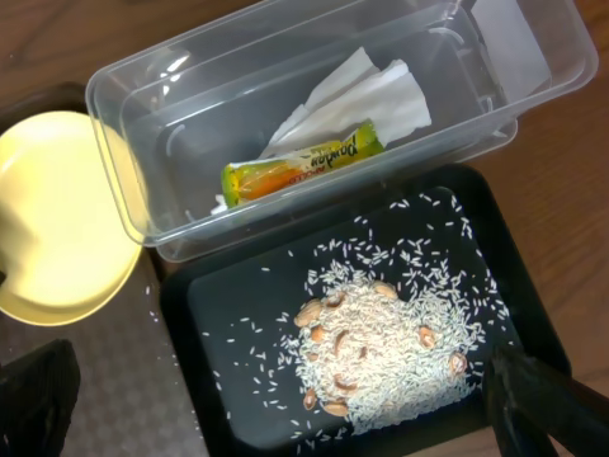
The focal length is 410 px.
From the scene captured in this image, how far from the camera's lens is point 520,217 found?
354mm

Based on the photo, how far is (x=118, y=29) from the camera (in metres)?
0.389

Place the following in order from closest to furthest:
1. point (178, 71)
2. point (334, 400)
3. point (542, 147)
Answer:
point (178, 71), point (334, 400), point (542, 147)

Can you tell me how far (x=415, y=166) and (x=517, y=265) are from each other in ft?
0.368

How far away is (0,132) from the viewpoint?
38.1 cm

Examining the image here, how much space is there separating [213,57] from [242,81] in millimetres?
53

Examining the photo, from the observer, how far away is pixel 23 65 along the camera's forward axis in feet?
1.275

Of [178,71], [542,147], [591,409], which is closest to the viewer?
[591,409]

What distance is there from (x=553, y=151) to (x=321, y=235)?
20.8cm

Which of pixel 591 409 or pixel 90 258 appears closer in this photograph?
pixel 591 409

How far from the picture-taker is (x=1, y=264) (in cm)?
36.5

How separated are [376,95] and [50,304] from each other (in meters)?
0.342

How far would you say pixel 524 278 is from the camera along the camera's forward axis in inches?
13.25

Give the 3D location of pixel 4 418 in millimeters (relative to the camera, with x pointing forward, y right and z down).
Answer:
(67, -52, 33)

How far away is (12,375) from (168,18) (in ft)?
1.304

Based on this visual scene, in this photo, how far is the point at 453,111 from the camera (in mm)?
366

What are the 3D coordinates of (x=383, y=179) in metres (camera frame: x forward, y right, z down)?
(0.353, 0.066, -0.041)

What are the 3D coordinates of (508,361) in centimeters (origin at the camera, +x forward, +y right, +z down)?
(9.0, 4.3, 2.8)

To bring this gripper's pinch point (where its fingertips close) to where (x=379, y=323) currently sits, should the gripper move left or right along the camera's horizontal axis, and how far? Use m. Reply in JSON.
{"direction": "right", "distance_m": 0.068}

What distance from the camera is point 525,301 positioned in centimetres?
33.7

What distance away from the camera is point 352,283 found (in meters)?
0.350

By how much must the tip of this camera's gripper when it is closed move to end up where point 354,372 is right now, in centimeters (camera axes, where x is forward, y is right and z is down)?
(24.4, 4.7, 8.3)

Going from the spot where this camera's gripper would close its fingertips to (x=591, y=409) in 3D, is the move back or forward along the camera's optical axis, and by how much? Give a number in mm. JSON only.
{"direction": "back", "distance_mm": 26}

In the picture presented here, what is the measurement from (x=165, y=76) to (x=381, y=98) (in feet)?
0.566

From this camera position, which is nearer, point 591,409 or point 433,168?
point 591,409

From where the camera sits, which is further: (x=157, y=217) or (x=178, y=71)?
(x=157, y=217)

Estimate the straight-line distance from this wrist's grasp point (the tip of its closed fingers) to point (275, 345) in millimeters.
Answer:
258
